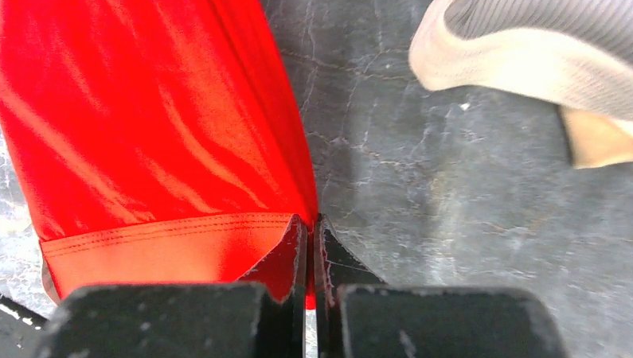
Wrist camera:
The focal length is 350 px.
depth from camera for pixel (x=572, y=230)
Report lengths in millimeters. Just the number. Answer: 140
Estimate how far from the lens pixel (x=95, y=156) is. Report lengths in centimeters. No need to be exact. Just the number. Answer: 18
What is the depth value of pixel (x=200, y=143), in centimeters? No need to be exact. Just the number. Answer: 17
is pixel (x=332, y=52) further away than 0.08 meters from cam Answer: yes
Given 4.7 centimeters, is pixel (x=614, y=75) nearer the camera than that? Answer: no
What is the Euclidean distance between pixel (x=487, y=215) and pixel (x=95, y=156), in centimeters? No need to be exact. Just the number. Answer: 19
